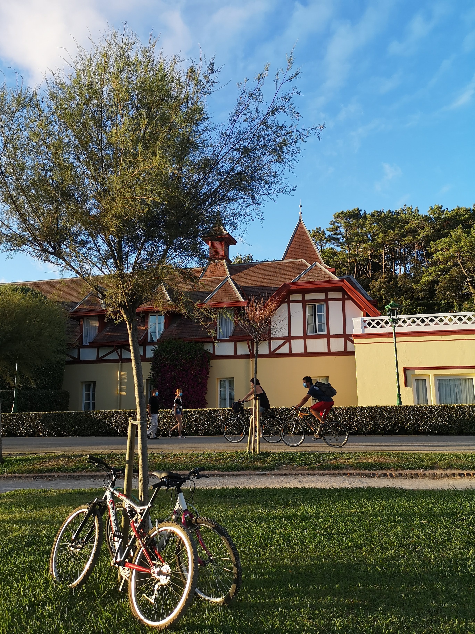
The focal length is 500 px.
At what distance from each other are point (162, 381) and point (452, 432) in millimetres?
11741

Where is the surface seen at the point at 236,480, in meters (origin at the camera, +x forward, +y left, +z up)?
(9.12, 0.02, -2.99)

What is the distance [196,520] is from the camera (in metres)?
3.54

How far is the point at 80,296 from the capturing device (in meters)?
6.74

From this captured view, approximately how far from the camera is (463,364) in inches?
746

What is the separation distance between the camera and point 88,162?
20.9 ft

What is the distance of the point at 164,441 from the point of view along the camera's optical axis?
15.4 m

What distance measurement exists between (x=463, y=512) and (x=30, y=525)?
508cm

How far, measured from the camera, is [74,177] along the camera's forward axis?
6.36 meters

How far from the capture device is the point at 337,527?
209 inches

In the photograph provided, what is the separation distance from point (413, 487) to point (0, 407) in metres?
10.3

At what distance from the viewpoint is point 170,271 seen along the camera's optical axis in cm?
646

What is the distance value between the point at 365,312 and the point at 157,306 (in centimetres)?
1597

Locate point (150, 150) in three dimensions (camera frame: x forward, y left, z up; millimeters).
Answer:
(6105, 1074, 2052)

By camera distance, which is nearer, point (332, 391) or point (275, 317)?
point (332, 391)

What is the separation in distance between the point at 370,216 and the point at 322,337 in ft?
83.7

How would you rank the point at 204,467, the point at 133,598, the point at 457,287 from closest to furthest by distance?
the point at 133,598, the point at 204,467, the point at 457,287

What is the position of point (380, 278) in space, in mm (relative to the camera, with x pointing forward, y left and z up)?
(40438, -11681, 3134)

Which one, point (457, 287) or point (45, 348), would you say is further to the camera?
point (457, 287)

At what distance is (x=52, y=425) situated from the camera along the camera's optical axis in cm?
1889

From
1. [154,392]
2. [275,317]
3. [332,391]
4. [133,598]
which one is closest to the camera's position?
[133,598]

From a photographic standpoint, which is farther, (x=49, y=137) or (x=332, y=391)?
(x=332, y=391)

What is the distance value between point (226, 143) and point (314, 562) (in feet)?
17.0
